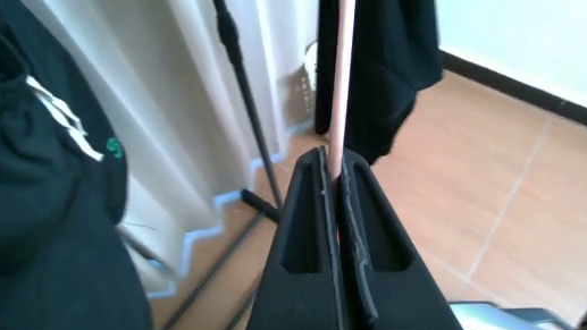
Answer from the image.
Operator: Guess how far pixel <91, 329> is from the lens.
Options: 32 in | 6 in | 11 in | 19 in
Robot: 19 in
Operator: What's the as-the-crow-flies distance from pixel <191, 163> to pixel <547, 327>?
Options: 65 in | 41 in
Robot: 41 in
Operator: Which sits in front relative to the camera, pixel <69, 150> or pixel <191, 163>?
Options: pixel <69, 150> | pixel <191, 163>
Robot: pixel <69, 150>
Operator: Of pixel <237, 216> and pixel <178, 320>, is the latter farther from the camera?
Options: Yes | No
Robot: No
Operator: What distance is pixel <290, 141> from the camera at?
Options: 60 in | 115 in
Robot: 60 in
